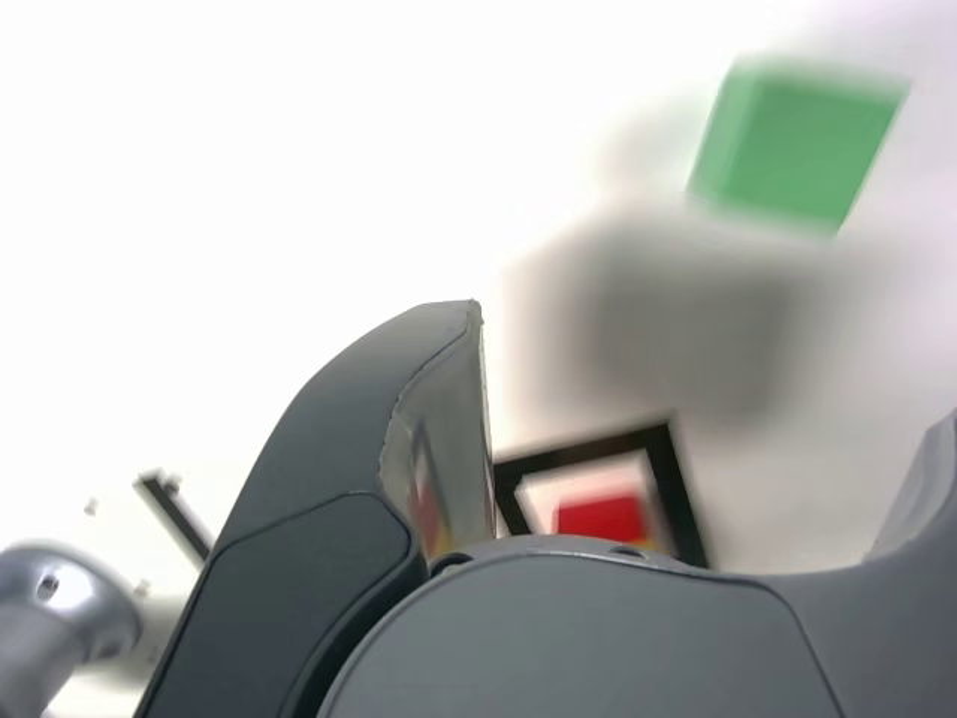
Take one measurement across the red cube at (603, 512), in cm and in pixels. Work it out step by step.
Physical span ≈ 4.3 cm
Opposite edges: (557, 505), (646, 520)
Apparent span = √((646 − 557)² + (520 − 505)²) = 90 px
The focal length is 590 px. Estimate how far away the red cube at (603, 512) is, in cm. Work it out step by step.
Depth = focal length × physical span / apparent span = 590 × 4.3 / 90 = 28.2 cm
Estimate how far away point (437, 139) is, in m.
0.218
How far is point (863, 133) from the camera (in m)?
0.162
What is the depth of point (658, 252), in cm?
22.6
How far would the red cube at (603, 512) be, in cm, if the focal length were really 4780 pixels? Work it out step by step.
Depth = focal length × physical span / apparent span = 4780 × 4.3 / 90 = 228.4 cm
